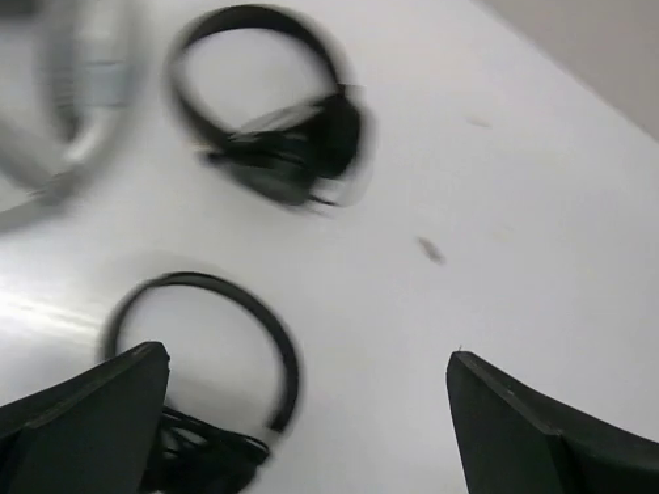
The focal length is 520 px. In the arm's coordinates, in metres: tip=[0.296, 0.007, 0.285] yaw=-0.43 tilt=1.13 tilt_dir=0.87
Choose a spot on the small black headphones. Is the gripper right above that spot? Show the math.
Small black headphones: at (308, 143)
Spot straight below the gripper: (141, 376)
Offset right in the picture ≈ 0.107 m
Offset up in the picture ≈ 0.188 m
Picture right, in the arm's axes = (cos(yaw), sin(yaw)) = (cos(-0.43), sin(-0.43)) = (0.909, -0.417)
Picture up, in the arm's axes = (-sin(yaw), cos(yaw)) = (0.417, 0.909)
Move = offset right × picture right + offset up × picture up = 0.107 × (0.909, -0.417) + 0.188 × (0.417, 0.909) = (0.176, 0.126) m
New position = tip + move = (0.296, 0.007) + (0.176, 0.126) = (0.472, 0.133) m
Length of the move = √(0.176² + 0.126²) = 0.216 m
Lined up (within 0.02 m)? 0.216 ≥ 0.02, so no
